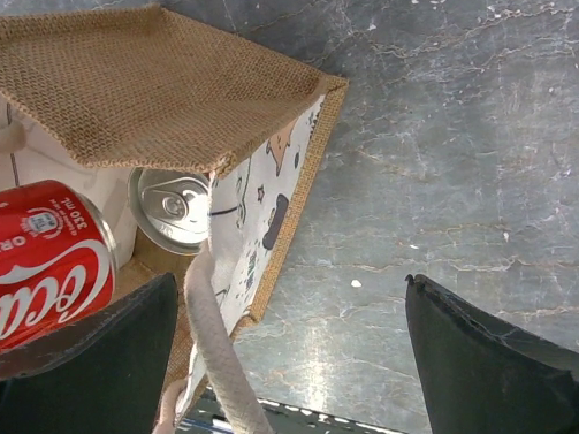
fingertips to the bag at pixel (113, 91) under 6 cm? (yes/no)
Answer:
No.
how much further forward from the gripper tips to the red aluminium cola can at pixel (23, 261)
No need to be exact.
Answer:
The red aluminium cola can at pixel (23, 261) is 0.03 m ahead.
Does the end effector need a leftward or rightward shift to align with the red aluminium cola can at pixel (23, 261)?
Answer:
Left for the red aluminium cola can at pixel (23, 261).
